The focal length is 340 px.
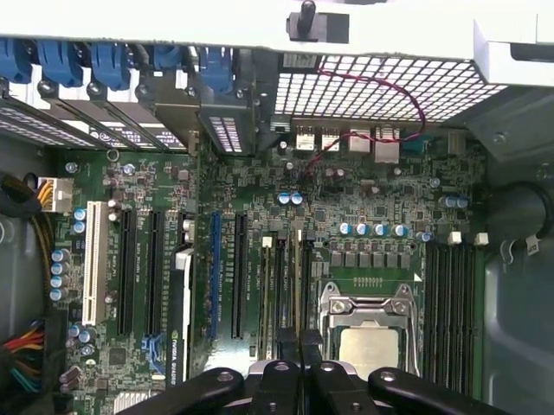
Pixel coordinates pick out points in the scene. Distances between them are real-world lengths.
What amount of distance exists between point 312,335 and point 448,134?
0.18m

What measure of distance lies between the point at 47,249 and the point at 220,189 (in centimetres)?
12.9

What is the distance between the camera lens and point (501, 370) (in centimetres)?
24.3

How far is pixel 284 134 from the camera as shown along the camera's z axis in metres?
0.25

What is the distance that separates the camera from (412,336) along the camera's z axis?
0.25 metres

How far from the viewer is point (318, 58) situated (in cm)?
11.6

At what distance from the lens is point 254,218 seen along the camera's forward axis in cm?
25.4

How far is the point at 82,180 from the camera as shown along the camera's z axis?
9.79 inches

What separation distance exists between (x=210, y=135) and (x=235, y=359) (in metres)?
0.16

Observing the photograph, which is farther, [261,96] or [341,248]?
[341,248]

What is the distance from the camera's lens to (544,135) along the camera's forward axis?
17.0 cm

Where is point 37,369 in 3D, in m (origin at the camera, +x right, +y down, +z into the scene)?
(-0.155, 0.103, 0.221)

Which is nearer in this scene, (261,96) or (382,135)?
(261,96)

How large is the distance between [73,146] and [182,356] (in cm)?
16.6

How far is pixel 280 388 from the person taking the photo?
0.304ft

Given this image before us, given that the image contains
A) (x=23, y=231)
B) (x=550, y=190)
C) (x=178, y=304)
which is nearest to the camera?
(x=178, y=304)

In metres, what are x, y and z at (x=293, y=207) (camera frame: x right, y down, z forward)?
(0.014, -0.004, 0.256)

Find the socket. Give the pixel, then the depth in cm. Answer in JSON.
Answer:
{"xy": [368, 333], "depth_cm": 24.9}
